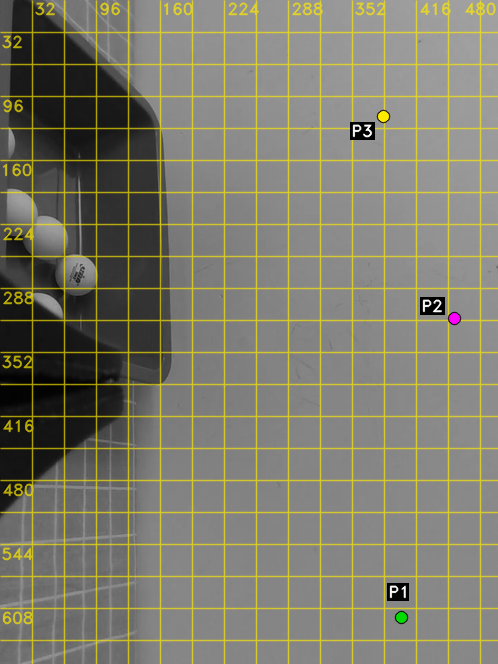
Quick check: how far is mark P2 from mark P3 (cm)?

23.2 cm.

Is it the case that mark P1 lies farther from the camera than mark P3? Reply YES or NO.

NO.

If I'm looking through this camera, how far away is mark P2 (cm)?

58.7 cm.

